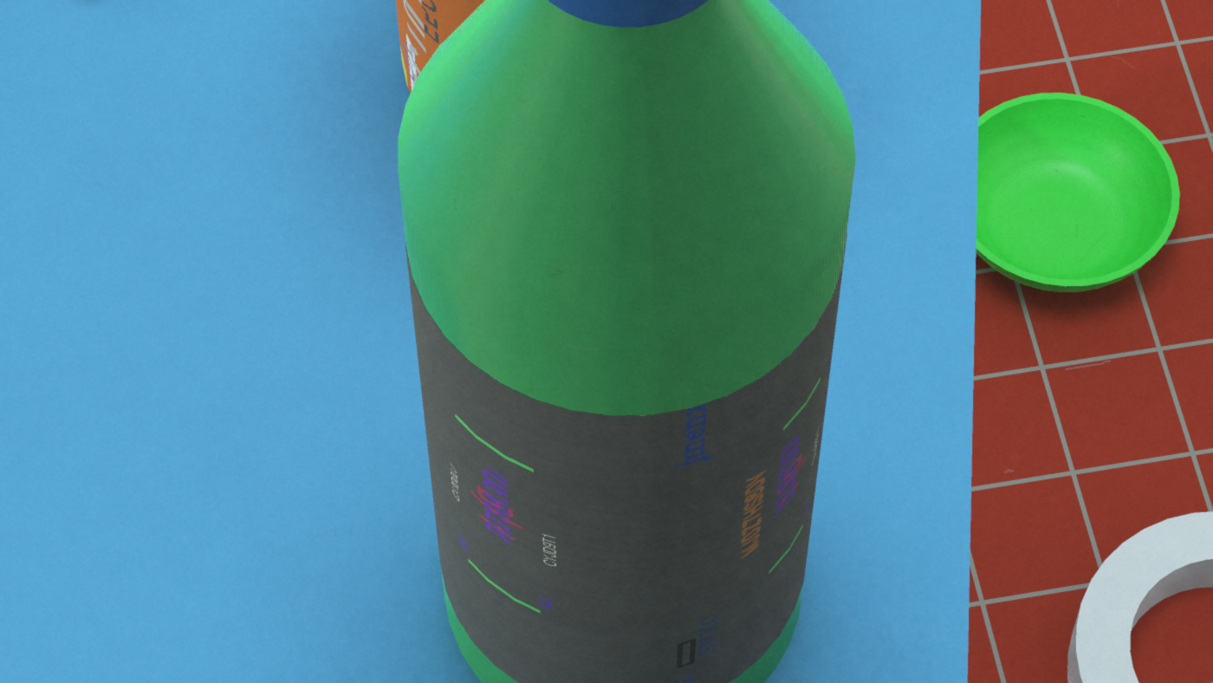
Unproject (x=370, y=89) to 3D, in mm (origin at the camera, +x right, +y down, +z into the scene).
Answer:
(-50, -53, 631)

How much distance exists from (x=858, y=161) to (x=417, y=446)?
112 millimetres

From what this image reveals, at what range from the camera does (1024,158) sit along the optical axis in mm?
1221

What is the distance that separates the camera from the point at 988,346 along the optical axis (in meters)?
1.18

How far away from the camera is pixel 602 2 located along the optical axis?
394 mm

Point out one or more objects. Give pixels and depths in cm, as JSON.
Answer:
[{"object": "bowl", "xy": [1070, 192], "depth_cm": 121.7}]

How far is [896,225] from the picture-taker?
614 millimetres

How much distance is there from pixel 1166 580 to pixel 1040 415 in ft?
0.30

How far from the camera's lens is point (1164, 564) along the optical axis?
3.636ft

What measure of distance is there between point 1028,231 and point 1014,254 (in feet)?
0.04

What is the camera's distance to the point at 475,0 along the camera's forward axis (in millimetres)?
566

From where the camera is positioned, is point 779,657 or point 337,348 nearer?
point 779,657

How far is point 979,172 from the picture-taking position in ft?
3.98

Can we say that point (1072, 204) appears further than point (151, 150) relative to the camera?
Yes

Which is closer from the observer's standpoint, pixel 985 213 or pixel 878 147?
pixel 878 147

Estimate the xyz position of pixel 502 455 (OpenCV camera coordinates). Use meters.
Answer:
(-0.016, 0.018, 0.472)

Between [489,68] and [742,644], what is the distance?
5.96 inches

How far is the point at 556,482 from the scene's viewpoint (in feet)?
1.54
